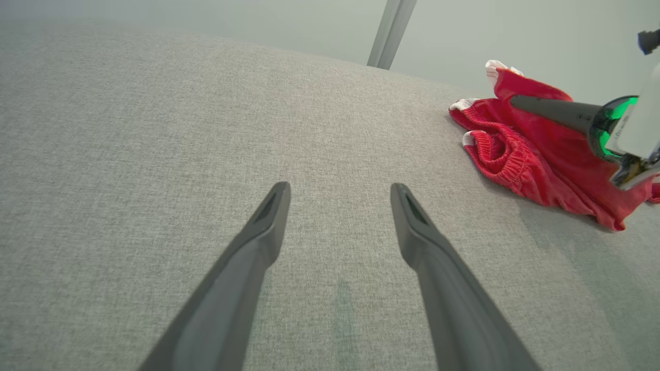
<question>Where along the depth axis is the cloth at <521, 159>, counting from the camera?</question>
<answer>Its depth is about 21.5 centimetres.</answer>
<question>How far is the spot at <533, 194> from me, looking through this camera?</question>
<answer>Its depth is about 22.4 centimetres.</answer>
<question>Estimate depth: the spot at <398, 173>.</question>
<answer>Estimated at 21.6 centimetres.</answer>
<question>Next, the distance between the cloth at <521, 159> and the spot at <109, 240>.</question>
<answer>Around 30.3 centimetres.</answer>
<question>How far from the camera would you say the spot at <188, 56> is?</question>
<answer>Around 28.1 centimetres.</answer>
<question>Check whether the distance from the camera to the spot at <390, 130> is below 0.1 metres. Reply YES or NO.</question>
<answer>NO.</answer>
